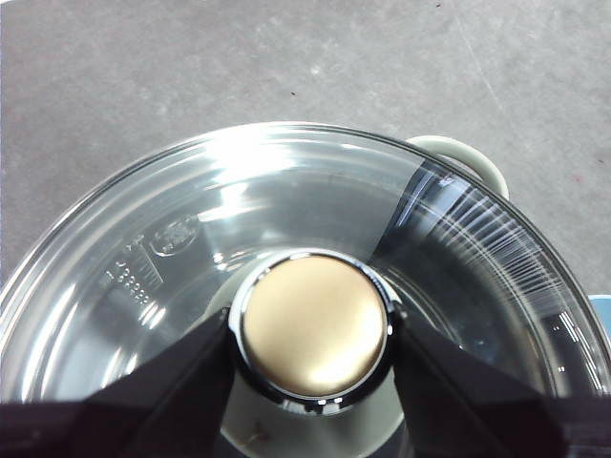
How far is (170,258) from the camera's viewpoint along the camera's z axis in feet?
0.68

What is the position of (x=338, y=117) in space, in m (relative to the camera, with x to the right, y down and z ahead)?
(0.025, -0.107, 0.412)

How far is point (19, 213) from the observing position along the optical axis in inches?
13.72

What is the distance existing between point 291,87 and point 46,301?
31.5cm

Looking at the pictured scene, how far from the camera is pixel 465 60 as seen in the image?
0.46 meters

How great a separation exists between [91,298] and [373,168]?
0.14m

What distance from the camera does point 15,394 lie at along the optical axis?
0.17 metres

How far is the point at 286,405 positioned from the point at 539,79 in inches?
18.58

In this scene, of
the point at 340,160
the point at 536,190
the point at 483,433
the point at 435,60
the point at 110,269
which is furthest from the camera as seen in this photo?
the point at 435,60

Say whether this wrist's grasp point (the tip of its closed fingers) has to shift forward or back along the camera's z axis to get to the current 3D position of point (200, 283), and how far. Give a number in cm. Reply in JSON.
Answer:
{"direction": "forward", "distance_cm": 8.1}

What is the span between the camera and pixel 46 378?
174mm

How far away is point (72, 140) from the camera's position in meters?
0.38

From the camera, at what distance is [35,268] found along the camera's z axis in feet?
0.59

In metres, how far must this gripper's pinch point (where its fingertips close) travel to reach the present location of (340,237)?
0.10

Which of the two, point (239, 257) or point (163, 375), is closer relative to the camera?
point (163, 375)

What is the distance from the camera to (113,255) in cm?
19.4

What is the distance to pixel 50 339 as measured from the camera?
17.8 centimetres

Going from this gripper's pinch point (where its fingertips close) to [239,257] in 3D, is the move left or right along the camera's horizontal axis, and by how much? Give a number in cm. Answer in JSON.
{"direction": "left", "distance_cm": 3.7}

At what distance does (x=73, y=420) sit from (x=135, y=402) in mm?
24

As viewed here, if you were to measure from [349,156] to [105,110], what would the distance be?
0.948 feet

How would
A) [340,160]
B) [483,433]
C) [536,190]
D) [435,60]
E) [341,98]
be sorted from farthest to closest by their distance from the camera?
[435,60] → [341,98] → [536,190] → [340,160] → [483,433]

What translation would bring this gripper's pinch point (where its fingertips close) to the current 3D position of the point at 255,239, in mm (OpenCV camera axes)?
(-29, -22, 87)

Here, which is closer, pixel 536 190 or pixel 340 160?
pixel 340 160

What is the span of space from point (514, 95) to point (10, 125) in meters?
0.48

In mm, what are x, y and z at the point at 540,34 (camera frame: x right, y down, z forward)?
(256, -219, 488)

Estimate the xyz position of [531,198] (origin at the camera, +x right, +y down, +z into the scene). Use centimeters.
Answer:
(19.0, -2.7, 37.9)

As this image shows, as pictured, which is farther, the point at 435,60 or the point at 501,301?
the point at 435,60
